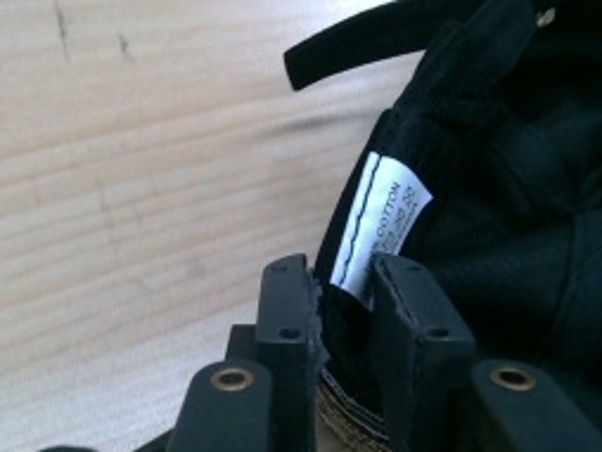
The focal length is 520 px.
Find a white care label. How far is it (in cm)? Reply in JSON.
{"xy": [392, 197], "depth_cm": 10.2}
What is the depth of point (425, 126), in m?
0.105
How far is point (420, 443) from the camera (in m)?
0.076
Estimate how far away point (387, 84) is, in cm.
20.1
